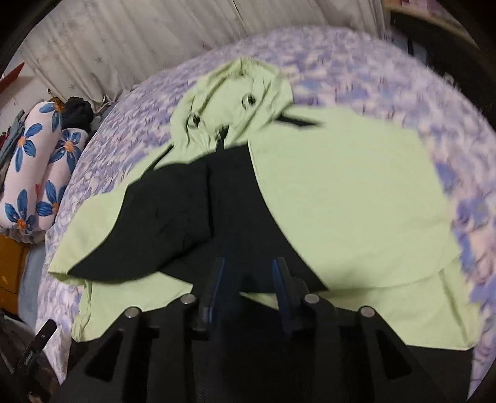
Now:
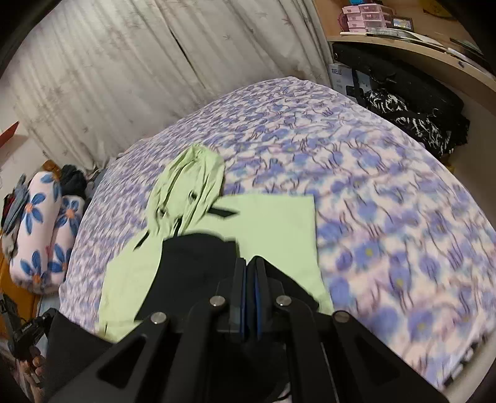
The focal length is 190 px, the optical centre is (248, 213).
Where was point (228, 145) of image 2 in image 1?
[287, 64]
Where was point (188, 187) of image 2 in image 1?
[239, 93]
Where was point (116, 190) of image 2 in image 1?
[127, 114]
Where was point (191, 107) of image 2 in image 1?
[224, 41]
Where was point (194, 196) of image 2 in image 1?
[251, 100]
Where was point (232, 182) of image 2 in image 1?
[305, 94]
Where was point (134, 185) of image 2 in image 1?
[152, 105]
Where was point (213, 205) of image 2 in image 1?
[284, 113]
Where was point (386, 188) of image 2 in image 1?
[474, 150]
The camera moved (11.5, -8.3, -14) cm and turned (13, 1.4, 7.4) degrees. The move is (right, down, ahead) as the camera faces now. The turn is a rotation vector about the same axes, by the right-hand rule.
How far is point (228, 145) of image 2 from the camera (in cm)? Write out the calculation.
Same point in image 1: (287, 64)
Lens distortion: too large to triangulate
Estimated depth ≈ 60.6 cm
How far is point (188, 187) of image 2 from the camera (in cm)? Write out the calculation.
Same point in image 1: (239, 93)
Lens distortion: too large to triangulate
Estimated depth ≈ 50.7 cm
